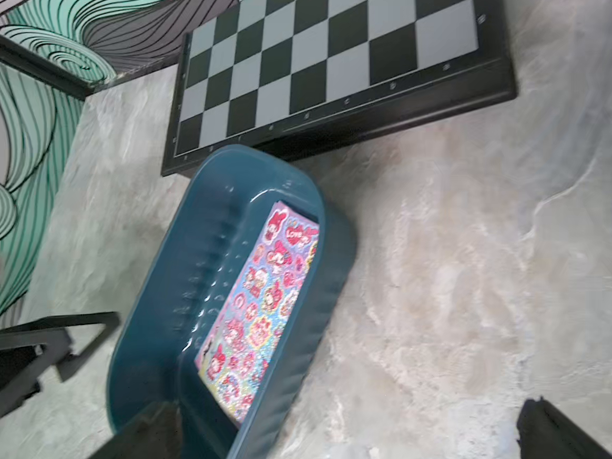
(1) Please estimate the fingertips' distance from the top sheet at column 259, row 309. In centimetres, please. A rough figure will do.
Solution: 24 cm
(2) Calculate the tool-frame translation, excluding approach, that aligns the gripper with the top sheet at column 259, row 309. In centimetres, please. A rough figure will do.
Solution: left: 8 cm, then down: 13 cm
